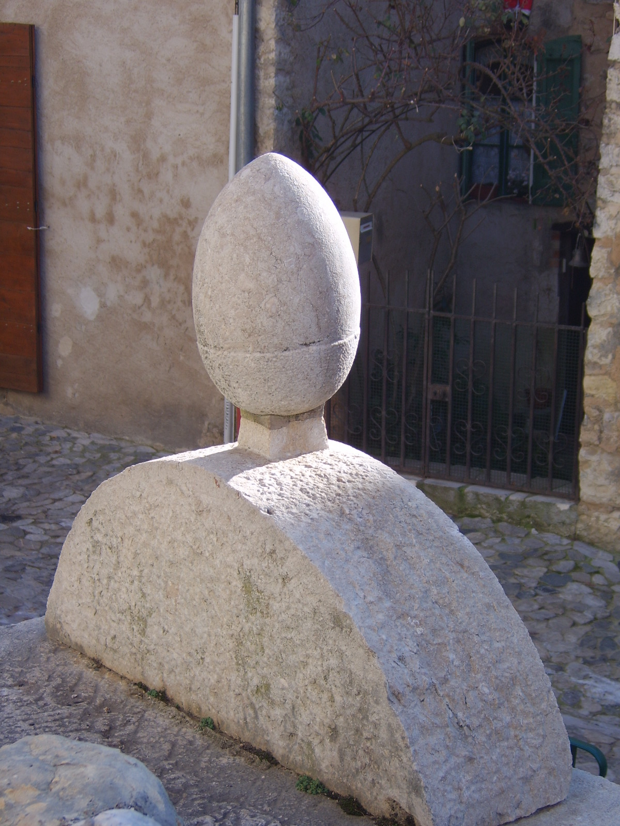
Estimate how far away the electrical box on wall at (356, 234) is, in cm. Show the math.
Edges: (345, 211), (363, 264)
Physical size ≈ 35.2 cm
Size in the image = √((363 − 345)² + (264 − 211)²) = 56 px
Focal length ≈ 930 px
Distance = focal length × physical size / size in the image = 930 × 35.2 / 56 = 584.6 cm
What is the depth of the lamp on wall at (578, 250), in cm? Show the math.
Edges: (580, 232), (586, 267)
Physical size ≈ 27.2 cm
Size in the image = √((586 − 580)² + (267 − 232)²) = 36 px
Distance = focal length × physical size / size in the image = 930 × 27.2 / 36 = 702.7 cm
